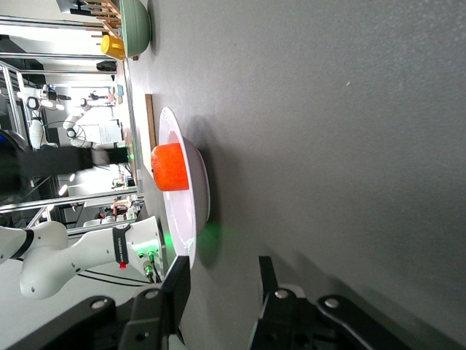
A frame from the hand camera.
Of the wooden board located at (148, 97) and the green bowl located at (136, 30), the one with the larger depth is the wooden board.
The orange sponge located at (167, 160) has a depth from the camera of 34.5 cm.
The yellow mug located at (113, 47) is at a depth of 97.6 cm.
